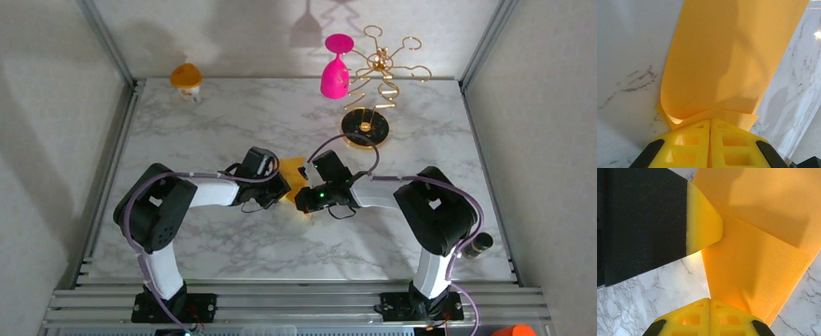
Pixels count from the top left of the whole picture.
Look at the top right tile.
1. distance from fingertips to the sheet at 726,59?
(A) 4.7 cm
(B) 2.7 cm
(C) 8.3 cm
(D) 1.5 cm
A
